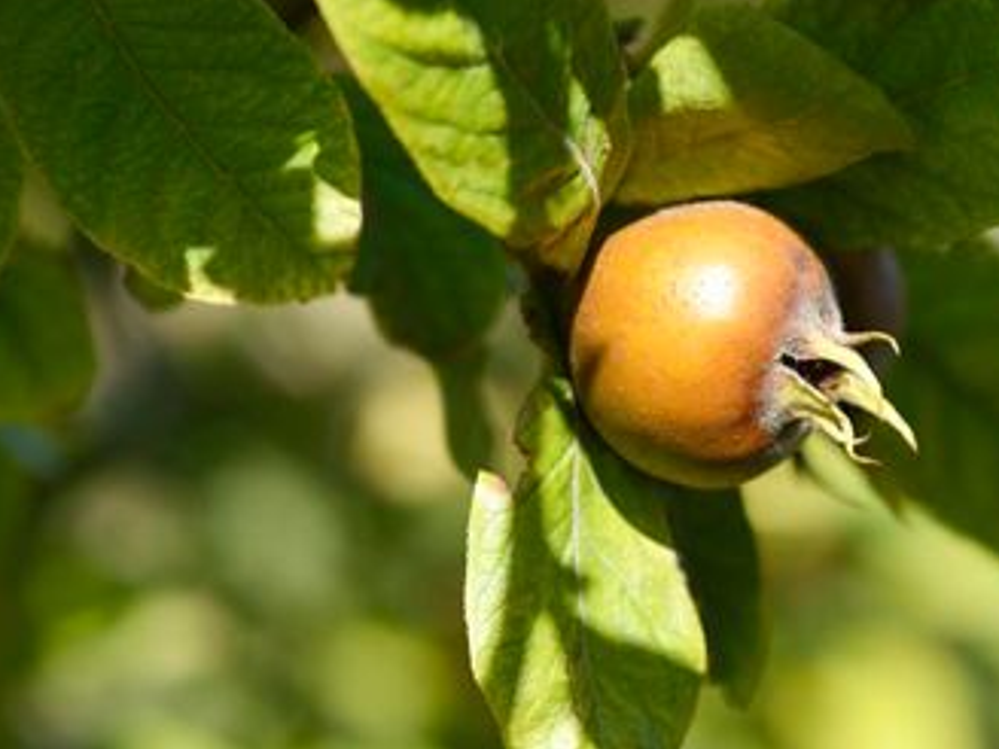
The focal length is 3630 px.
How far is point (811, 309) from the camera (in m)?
0.42
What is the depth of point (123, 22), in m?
0.42
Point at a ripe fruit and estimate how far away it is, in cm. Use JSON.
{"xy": [717, 345], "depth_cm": 41.0}
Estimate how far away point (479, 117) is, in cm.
39.5
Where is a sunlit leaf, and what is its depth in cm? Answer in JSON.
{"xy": [988, 86], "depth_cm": 42.2}
